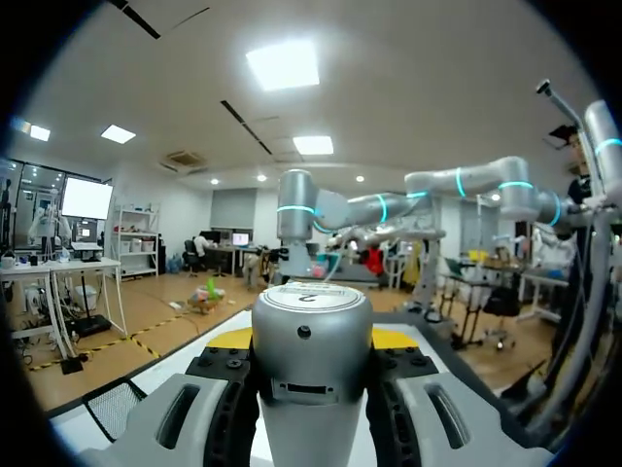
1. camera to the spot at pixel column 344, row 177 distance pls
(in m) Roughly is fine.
The spot at pixel column 344, row 177 is at a depth of 4.5 m.
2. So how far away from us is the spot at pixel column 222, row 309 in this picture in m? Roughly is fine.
The spot at pixel column 222, row 309 lies at roughly 2.5 m from the camera.
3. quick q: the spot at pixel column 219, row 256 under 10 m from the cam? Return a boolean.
True
